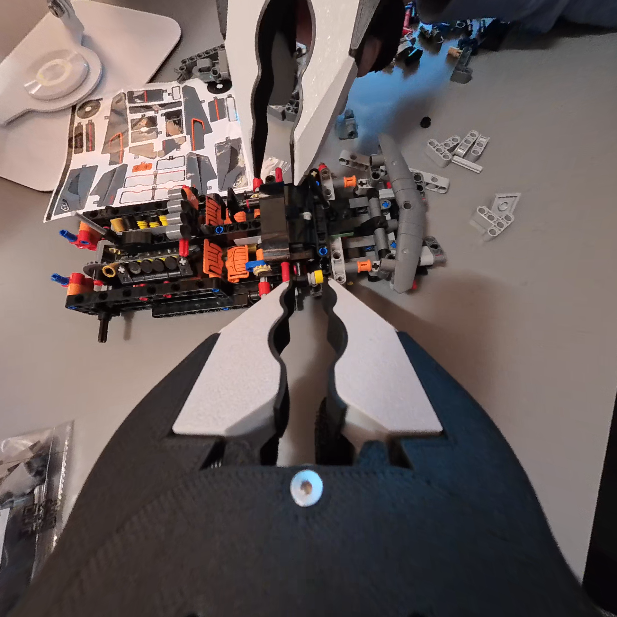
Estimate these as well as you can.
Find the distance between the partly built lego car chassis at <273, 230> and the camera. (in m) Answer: The z-distance from the camera to the partly built lego car chassis at <273, 230> is 0.154 m.
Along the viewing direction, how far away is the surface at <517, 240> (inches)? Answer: The camera sees the surface at <517, 240> at a depth of 7.3 in.
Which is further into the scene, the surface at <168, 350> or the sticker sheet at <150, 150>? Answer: For the surface at <168, 350> versus the sticker sheet at <150, 150>, the deeper object is the sticker sheet at <150, 150>.
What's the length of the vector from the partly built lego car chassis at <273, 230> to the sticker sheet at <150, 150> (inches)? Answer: The actual distance between the partly built lego car chassis at <273, 230> and the sticker sheet at <150, 150> is close to 6.6 in.
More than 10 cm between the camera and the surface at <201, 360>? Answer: No.
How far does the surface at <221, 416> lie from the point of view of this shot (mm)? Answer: The surface at <221, 416> lies at roughly 66 mm from the camera.
